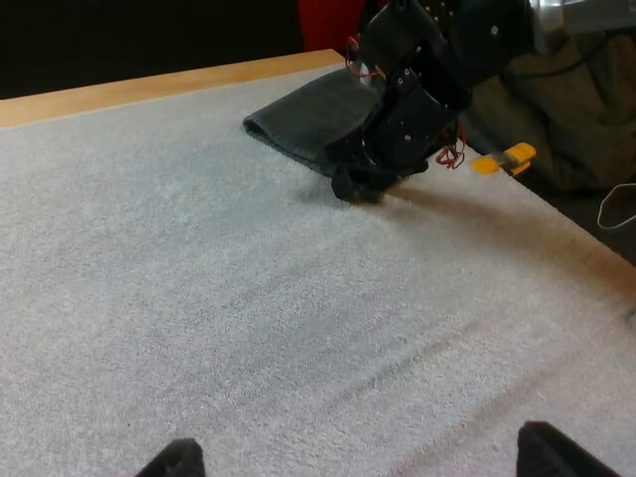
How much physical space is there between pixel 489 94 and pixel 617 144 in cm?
20.8

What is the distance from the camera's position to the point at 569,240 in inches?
24.63

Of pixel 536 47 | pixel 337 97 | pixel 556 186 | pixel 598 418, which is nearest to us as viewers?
pixel 536 47

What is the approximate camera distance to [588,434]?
0.466m

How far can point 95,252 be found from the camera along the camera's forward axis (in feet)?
1.593

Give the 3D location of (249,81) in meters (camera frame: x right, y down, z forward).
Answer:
(-0.093, -0.193, 0.705)

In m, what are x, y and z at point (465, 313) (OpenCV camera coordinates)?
(0.117, 0.056, 0.524)

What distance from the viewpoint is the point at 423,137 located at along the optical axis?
502mm

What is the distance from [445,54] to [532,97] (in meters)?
0.538

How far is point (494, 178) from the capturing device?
0.673 metres

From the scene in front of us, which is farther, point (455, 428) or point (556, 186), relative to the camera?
point (556, 186)

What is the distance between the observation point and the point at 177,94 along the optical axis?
65.7 cm

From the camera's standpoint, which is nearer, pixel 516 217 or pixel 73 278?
pixel 73 278

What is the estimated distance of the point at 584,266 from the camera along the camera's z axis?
0.602 m

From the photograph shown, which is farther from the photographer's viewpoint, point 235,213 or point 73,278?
point 235,213

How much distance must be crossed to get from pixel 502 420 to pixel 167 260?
11.44 inches

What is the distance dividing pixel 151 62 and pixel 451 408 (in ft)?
2.206

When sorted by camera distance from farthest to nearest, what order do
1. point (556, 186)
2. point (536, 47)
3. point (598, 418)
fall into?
point (556, 186), point (598, 418), point (536, 47)

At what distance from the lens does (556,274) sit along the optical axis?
585mm

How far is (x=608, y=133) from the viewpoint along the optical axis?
92.5 centimetres

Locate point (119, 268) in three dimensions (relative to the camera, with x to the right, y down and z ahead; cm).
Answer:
(-16.6, 1.6, 47.9)

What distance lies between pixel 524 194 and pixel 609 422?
10.69 inches

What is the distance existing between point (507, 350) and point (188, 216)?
297 millimetres
